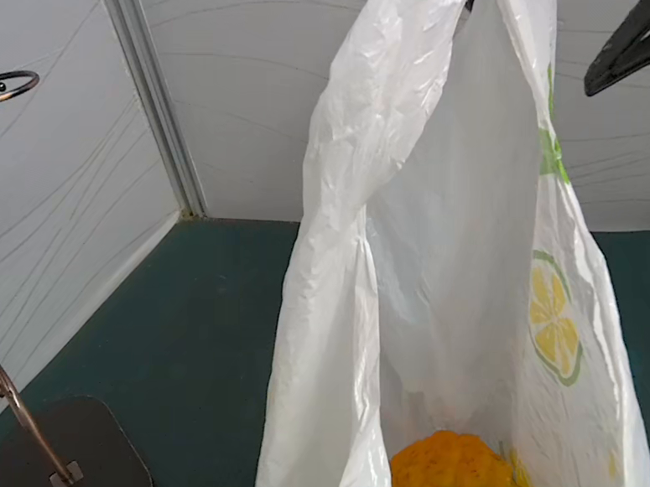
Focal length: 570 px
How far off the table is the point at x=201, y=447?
~0.0 centimeters
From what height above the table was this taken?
~41.8 centimeters
